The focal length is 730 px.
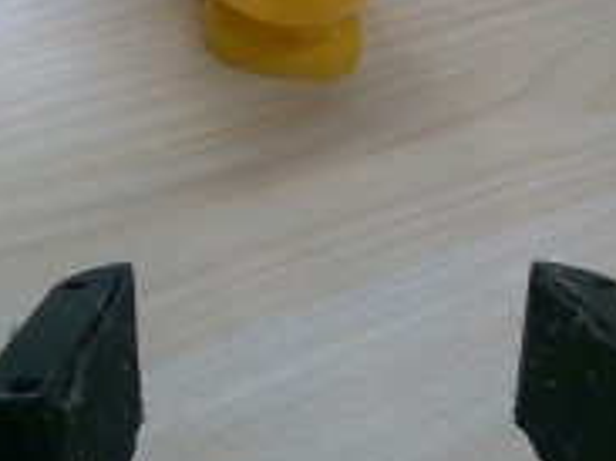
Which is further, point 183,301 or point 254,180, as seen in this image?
point 254,180

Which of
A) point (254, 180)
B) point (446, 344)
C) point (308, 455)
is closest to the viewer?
point (308, 455)

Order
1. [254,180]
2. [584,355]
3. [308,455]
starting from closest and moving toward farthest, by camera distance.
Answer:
[584,355]
[308,455]
[254,180]

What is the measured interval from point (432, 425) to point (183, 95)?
0.12 metres

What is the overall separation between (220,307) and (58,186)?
0.06 metres

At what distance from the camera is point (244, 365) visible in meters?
0.17

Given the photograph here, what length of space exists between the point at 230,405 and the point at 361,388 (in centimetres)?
3.2

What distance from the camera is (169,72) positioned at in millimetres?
228

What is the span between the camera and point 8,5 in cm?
23.7

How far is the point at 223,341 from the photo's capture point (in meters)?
0.18

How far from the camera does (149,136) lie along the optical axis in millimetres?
212

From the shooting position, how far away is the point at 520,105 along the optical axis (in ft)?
0.79

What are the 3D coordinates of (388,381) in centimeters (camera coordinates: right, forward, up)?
(1.9, 17.7, -3.7)

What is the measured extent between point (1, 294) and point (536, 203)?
0.492ft

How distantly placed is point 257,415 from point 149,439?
0.99 inches

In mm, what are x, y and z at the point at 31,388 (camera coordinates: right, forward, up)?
(-27, 70, -16)

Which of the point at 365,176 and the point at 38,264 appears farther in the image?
the point at 365,176

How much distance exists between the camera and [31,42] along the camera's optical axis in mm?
228

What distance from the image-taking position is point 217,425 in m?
0.17

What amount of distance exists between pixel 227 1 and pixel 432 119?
0.07 meters

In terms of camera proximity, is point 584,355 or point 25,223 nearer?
point 584,355

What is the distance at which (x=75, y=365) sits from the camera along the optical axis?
7.5 cm

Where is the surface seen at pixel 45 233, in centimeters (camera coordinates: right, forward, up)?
(-6.9, 18.8, -0.1)
